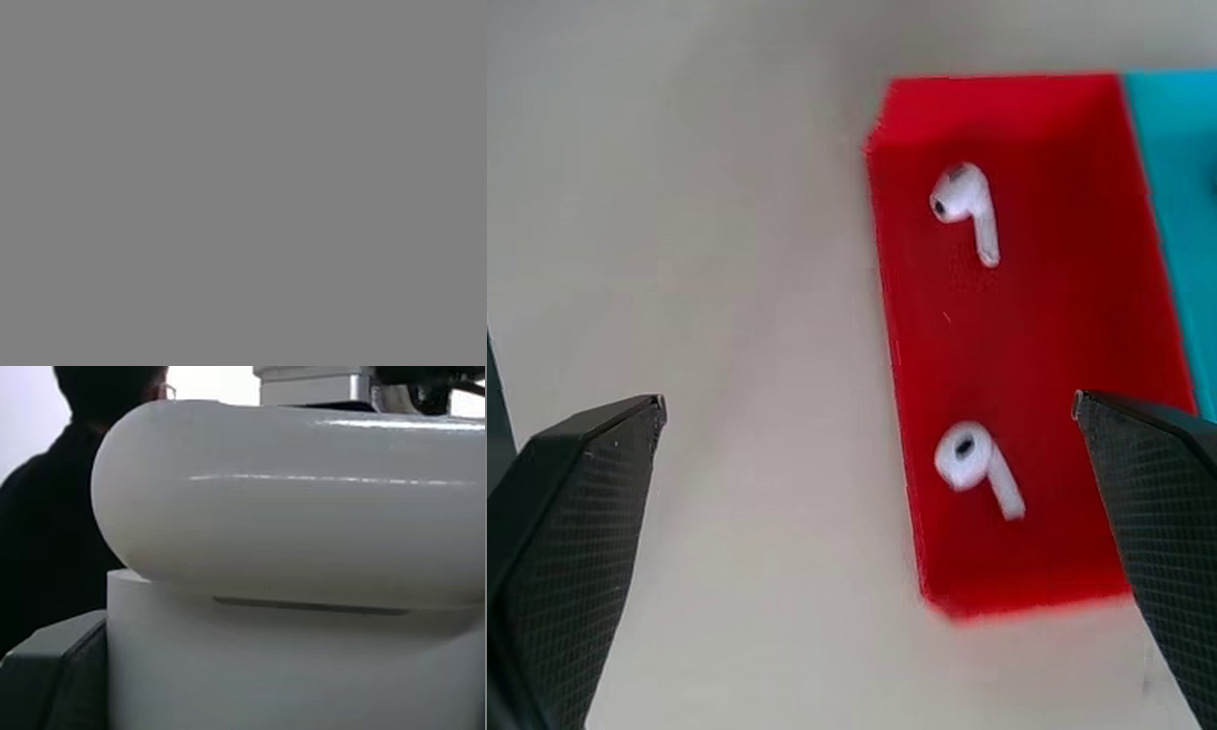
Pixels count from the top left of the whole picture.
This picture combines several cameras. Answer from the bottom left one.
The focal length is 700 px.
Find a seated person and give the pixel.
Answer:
[67, 500]

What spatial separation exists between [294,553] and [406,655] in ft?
0.06

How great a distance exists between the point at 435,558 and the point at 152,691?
39 mm

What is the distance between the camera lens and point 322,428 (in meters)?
0.08

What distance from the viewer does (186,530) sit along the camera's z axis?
77mm

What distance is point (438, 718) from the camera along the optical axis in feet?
0.27

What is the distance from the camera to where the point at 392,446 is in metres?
0.08

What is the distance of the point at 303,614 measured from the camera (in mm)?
86

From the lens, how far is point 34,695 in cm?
7.2

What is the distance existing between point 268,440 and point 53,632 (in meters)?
0.04

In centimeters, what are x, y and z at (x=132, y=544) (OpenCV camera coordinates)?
(-1.3, 0.0, 8.0)

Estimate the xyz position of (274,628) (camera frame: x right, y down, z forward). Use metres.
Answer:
(0.004, 0.010, 0.085)

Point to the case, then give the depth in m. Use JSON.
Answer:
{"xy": [301, 623], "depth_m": 0.085}

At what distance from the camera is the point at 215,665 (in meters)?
0.09

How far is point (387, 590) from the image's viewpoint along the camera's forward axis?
7.8 cm

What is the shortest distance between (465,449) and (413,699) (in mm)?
30
